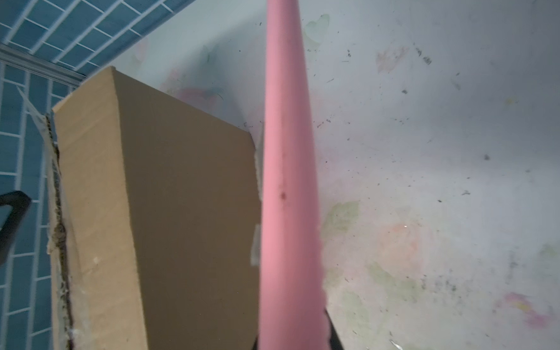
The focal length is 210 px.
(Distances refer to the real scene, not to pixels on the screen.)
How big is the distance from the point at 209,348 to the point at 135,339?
0.04 metres

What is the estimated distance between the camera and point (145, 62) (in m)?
0.48

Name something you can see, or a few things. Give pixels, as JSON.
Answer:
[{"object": "pink knife", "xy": [288, 181]}]

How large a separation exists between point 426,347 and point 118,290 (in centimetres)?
24.7

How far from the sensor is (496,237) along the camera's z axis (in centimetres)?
16.4

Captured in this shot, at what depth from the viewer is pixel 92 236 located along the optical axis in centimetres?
15.0

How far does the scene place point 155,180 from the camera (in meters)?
0.16

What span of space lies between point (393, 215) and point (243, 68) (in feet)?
0.93

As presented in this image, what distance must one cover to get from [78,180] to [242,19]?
1.001 ft

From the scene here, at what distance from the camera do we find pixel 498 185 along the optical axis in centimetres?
16.7

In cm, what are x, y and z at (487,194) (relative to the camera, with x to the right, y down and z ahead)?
(17.7, 1.5, 17.0)

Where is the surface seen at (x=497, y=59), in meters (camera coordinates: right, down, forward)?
(0.189, -0.094, 0.177)

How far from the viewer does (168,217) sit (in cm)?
15.9

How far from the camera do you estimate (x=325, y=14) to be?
27.1 centimetres

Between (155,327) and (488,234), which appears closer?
(155,327)

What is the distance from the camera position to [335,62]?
256mm

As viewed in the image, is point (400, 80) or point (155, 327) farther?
point (400, 80)
